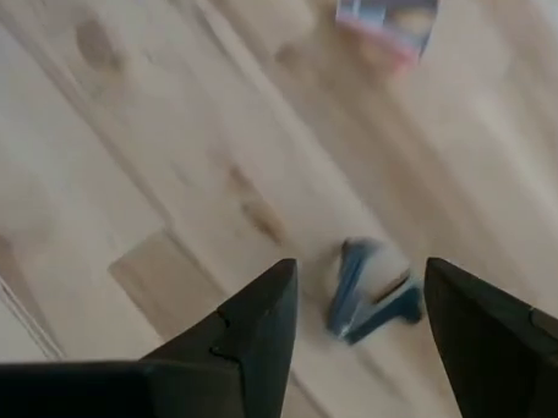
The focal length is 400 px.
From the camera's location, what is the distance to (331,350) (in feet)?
0.718

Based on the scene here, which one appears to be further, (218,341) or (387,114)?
(387,114)

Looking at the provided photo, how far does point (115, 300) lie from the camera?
0.222 m

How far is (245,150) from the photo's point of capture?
8.80 inches

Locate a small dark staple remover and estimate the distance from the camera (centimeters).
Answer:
(367,300), 21.7 centimeters

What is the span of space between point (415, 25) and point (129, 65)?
0.157 meters

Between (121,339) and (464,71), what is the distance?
9.60 inches

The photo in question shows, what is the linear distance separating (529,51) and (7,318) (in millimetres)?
328

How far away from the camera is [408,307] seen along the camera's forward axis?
0.199 meters

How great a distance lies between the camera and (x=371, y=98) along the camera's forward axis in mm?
223

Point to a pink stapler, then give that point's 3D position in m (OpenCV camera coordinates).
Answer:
(389, 20), at (0.060, -0.102, 0.206)

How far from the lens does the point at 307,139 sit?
0.732 ft

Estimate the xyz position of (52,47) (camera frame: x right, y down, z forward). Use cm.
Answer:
(-12.0, -8.7, 22.7)

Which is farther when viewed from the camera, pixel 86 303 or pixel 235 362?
pixel 86 303

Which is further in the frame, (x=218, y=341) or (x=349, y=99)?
(x=349, y=99)

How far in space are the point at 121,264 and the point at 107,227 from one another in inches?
0.83

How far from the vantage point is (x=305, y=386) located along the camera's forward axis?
0.716 feet

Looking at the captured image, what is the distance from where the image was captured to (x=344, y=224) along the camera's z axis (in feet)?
0.725

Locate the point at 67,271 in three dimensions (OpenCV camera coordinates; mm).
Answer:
(-109, 33, 223)
